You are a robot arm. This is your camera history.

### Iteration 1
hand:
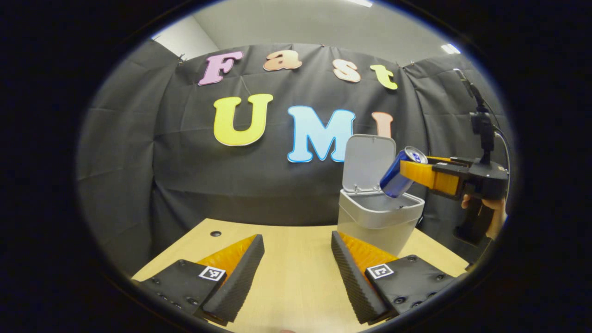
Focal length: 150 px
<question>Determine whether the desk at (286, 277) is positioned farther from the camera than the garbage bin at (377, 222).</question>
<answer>Yes</answer>
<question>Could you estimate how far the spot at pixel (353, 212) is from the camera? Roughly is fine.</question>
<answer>Close to 37 centimeters.</answer>

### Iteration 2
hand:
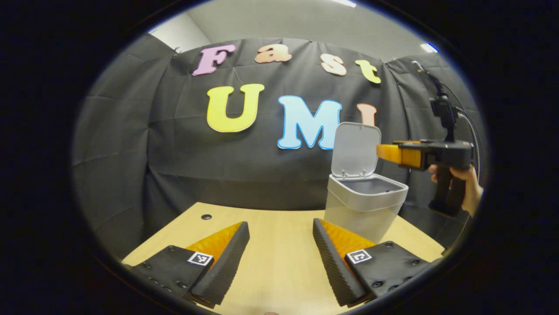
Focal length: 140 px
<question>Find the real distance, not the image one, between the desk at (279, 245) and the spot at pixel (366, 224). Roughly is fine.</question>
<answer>About 37 centimeters apart.</answer>
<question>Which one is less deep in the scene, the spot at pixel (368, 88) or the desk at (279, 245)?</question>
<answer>The desk at (279, 245) is nearer the lens.</answer>
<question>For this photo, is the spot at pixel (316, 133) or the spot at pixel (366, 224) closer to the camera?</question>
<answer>The spot at pixel (366, 224) sits closer.</answer>
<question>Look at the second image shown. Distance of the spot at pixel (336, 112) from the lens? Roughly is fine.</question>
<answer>I'd estimate 75 centimeters.</answer>
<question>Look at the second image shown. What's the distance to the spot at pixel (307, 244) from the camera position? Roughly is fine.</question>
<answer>That's 49 centimeters.</answer>
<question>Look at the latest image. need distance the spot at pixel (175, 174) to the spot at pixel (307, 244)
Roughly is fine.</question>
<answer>That's roughly 94 centimeters.</answer>
